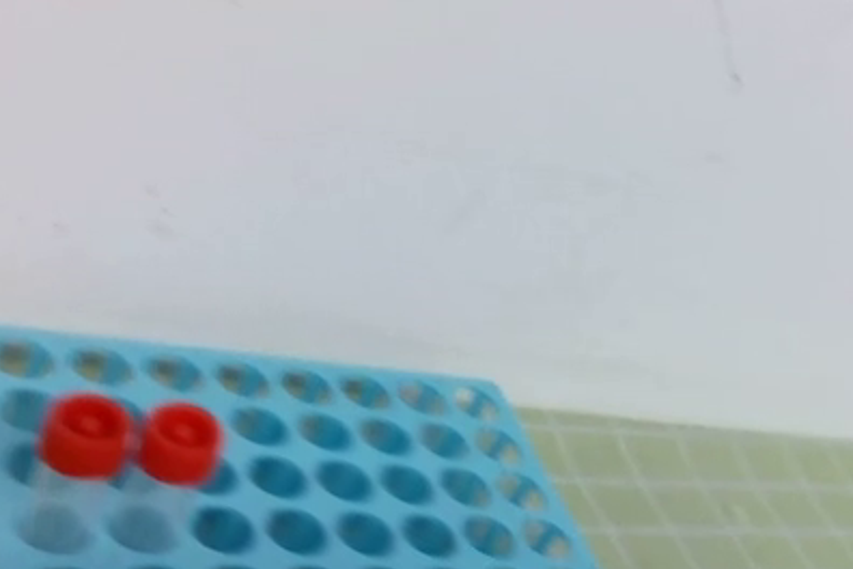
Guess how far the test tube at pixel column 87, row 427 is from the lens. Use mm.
460 mm
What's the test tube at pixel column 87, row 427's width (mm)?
24 mm
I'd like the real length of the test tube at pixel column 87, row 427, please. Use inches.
2.4 in
